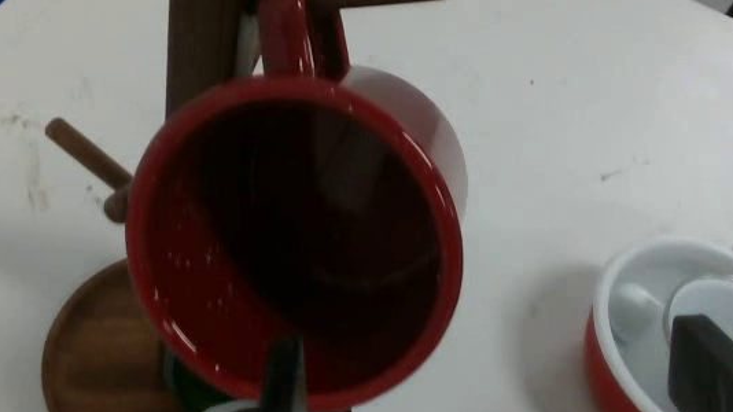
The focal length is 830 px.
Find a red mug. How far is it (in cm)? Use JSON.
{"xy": [299, 197], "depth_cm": 31.1}
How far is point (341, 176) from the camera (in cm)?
30.2
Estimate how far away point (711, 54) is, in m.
0.766
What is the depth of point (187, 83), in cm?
27.0
